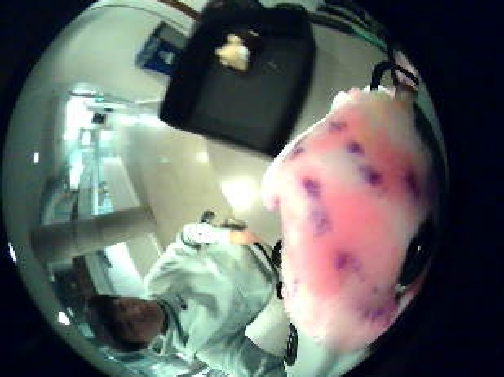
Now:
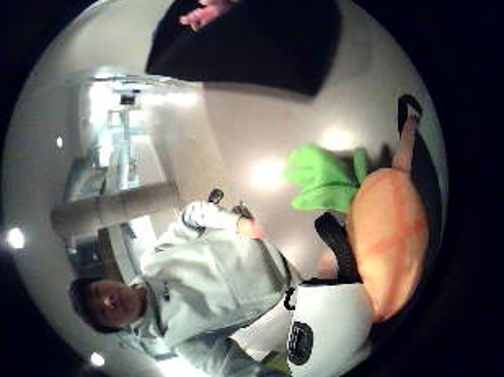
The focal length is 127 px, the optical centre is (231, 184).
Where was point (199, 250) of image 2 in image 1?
[202, 262]
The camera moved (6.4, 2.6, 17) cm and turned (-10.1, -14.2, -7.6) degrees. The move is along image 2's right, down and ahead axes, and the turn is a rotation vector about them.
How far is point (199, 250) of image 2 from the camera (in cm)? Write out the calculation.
Same point in image 1: (202, 262)
Lens distortion: too large to triangulate
Depth ≈ 39.7 cm
